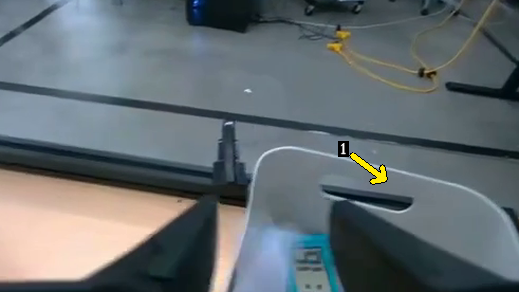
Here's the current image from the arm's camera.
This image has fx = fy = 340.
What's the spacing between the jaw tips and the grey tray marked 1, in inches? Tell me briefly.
Around 4.8 inches, I'd say.

